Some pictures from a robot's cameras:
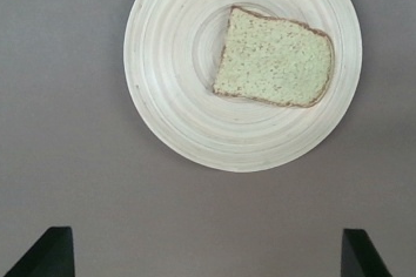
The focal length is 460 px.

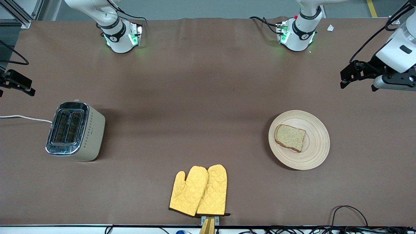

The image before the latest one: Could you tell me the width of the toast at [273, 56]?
143 mm
